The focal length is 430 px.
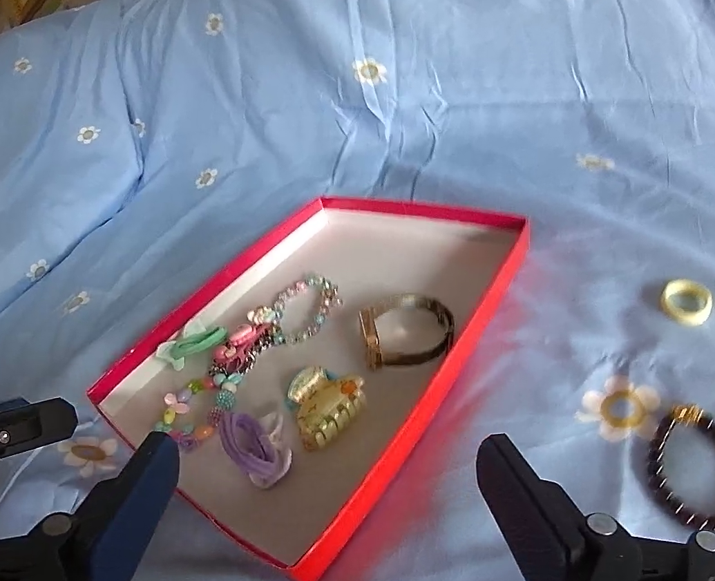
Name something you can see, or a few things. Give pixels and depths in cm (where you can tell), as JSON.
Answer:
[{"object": "red tray", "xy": [494, 289], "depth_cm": 25.6}, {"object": "watch", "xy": [405, 334], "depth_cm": 27.3}, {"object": "purple tie", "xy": [258, 452]}, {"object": "blue sheet", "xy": [454, 75], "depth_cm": 51.7}]

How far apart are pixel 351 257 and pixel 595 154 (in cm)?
30.5

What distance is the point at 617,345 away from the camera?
0.218 meters

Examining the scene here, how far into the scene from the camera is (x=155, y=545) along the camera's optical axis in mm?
172

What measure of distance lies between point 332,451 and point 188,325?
0.163 meters

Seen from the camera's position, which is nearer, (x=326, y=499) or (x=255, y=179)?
(x=326, y=499)

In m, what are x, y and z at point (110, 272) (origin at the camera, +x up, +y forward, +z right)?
(0.030, 0.521, -0.342)

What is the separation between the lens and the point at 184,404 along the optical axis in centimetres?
25.8

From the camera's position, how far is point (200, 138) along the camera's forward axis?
0.715 metres

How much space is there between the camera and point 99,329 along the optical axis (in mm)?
405

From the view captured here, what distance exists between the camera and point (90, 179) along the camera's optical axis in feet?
2.350

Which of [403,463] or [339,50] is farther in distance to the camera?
[339,50]

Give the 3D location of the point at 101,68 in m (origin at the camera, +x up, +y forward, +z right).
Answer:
(0.526, 0.745, -0.570)

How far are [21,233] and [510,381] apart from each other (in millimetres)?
805

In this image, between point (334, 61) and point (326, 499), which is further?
point (334, 61)

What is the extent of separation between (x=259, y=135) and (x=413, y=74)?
26.5 centimetres

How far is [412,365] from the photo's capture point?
0.807ft

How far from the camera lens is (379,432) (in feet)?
0.699
